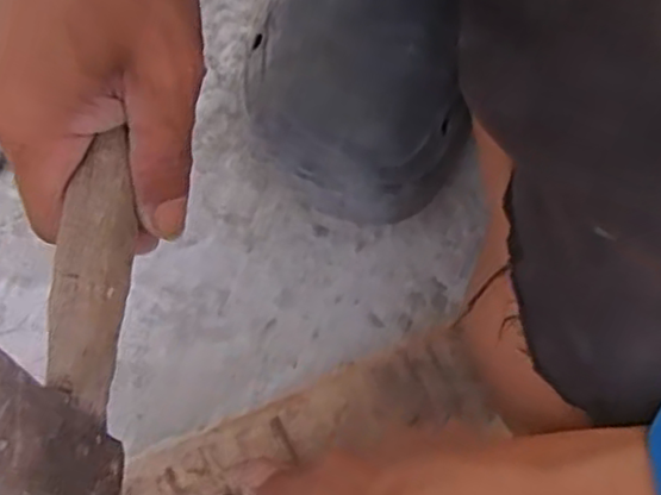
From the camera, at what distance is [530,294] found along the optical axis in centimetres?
23.9

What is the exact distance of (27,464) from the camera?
0.697 ft

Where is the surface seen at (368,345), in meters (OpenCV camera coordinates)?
(0.017, 0.046, 0.367)

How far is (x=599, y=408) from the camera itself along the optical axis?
220 mm

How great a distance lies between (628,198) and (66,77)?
0.174m

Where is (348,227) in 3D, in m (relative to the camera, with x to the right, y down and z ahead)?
(0.008, -0.009, 0.396)

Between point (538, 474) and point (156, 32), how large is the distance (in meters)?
0.177

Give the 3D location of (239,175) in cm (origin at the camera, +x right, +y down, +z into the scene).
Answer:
(-4.6, -3.6, 40.1)

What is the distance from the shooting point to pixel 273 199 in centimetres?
39.7

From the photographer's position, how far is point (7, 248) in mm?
374

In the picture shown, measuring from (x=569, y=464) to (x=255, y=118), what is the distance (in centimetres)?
23.1

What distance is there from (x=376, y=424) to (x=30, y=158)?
0.163m

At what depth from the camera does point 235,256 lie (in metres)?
0.383

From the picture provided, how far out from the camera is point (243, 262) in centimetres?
38.2

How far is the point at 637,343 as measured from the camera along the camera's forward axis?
22.0 cm

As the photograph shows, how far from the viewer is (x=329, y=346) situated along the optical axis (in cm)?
36.5

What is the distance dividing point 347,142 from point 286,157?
2.9 centimetres
